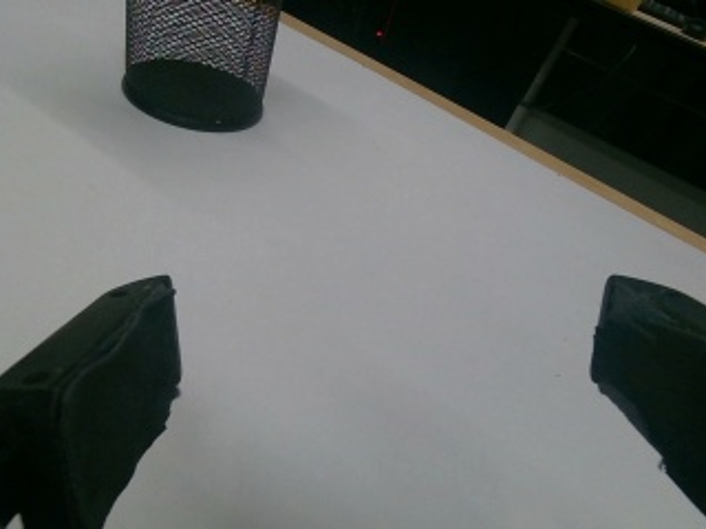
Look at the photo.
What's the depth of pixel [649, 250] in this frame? about 13.4 in
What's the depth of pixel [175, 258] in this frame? about 7.6 in
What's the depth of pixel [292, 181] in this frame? about 10.3 in
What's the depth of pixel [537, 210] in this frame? about 13.0 in
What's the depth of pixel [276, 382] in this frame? about 6.5 in
